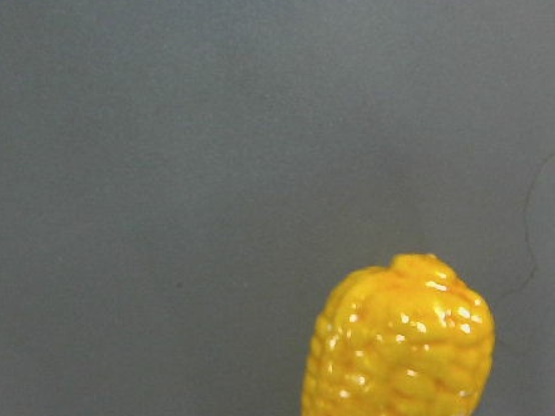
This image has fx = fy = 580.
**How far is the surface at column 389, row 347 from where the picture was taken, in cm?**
13.0 centimeters

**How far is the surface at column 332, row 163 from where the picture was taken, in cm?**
17.4 centimeters

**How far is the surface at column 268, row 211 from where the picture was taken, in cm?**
17.5 centimeters

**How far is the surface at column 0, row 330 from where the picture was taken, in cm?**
17.7 centimeters

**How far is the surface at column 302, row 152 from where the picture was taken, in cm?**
17.4 centimeters

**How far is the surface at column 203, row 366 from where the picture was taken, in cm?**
17.6 centimeters

